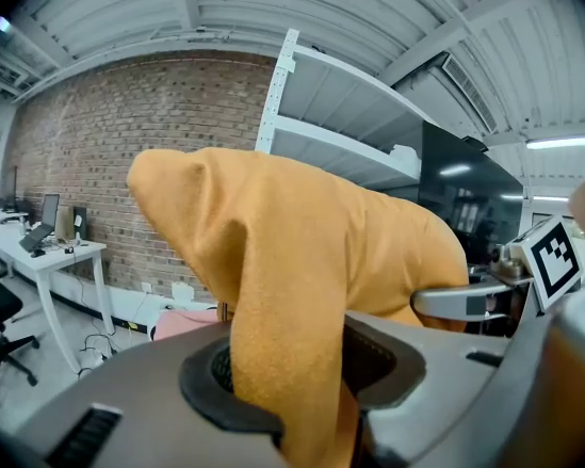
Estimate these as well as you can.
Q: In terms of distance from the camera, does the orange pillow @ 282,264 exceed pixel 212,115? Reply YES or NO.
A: NO
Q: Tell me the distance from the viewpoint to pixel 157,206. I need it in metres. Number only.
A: 0.095
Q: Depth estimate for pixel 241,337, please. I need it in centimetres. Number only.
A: 6.9
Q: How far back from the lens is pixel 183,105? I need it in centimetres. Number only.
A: 90.5
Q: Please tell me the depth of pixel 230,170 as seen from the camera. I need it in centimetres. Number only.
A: 10.4
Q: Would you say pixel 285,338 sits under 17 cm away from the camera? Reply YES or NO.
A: YES
